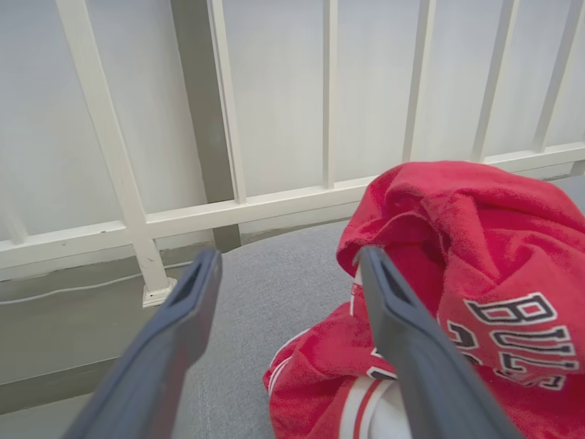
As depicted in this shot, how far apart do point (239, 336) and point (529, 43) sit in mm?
952

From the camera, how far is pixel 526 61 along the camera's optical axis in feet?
2.766

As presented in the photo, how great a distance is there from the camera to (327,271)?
305 millimetres

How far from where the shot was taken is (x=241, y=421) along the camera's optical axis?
0.688 ft

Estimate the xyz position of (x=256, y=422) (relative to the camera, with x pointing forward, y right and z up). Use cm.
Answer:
(20.6, -2.2, -12.3)

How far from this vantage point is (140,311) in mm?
645

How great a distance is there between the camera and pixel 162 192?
2.277ft

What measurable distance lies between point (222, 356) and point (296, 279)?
8.9 centimetres

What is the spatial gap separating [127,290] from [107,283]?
5.6cm

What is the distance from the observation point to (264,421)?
206 millimetres

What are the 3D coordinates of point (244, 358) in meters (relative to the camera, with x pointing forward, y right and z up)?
(0.246, -0.034, -0.099)

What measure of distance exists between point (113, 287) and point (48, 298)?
0.430ft

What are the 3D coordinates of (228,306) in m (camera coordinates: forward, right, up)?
(0.290, -0.053, -0.074)

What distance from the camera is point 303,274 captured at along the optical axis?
30.7cm

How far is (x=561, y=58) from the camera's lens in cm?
80.4

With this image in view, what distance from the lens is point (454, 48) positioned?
758 mm

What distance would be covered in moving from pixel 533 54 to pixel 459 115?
0.729 ft
